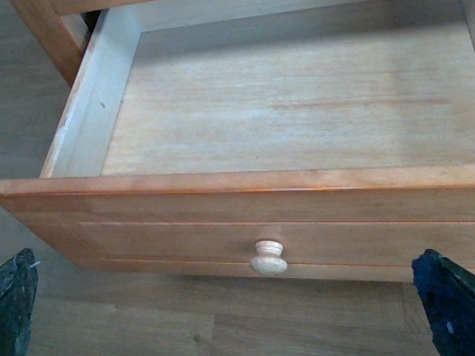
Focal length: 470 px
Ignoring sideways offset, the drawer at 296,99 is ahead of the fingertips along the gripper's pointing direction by 0.316 meters.
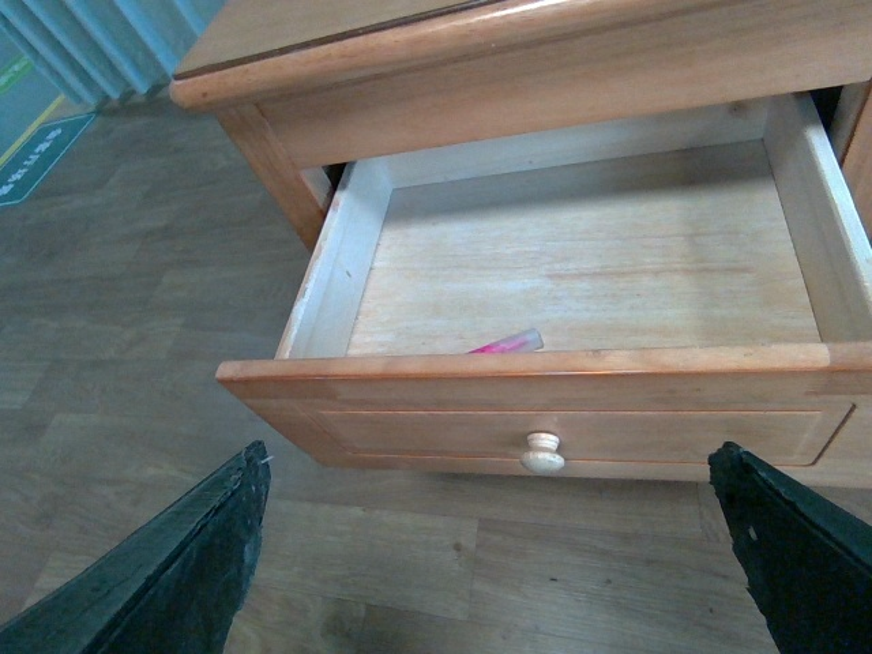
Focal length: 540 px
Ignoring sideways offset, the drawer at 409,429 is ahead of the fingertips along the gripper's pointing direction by 0.190 meters.
